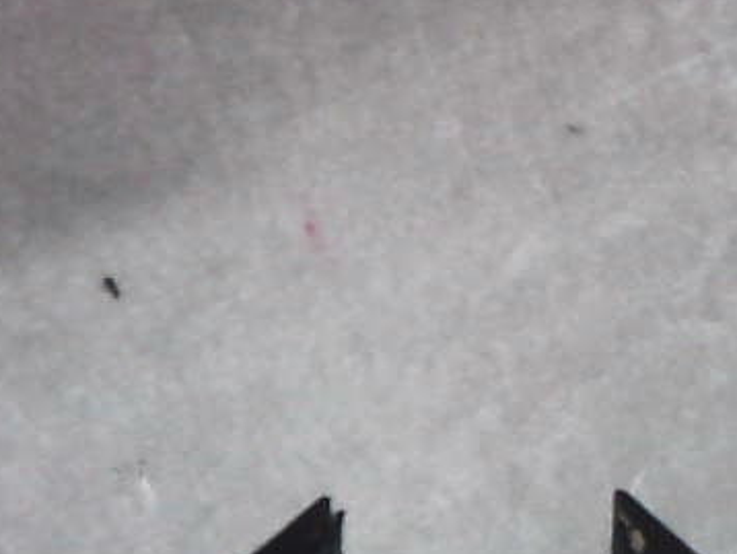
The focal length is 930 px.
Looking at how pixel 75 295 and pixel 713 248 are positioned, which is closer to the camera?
pixel 75 295

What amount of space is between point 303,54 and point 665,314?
0.383 ft

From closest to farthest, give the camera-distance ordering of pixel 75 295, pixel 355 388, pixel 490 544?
pixel 75 295, pixel 355 388, pixel 490 544

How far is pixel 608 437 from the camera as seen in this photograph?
0.813ft

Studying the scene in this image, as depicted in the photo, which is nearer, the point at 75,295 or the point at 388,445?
the point at 75,295

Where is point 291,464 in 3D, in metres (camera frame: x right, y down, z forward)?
(-0.018, 0.045, 0.224)

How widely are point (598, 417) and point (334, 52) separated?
0.384 ft

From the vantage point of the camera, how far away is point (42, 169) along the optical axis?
0.196 metres

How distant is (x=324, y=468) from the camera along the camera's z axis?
22.7cm

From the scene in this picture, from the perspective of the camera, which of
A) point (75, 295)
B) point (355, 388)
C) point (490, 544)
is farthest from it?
point (490, 544)

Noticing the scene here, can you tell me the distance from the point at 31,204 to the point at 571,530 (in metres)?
0.158

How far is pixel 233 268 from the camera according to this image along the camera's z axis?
8.27 inches

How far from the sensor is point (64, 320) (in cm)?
20.3

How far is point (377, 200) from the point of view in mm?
216

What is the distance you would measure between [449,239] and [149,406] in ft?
0.255

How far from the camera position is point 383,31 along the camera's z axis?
0.680 ft

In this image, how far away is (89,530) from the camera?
21.5 cm

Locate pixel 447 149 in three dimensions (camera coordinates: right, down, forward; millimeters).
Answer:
(18, -30, 217)

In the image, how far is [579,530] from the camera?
252 mm

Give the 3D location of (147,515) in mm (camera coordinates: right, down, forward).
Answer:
(-49, 54, 217)

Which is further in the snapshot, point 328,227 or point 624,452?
point 624,452

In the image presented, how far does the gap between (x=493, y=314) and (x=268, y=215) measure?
0.061 metres

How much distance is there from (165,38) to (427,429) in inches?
4.26
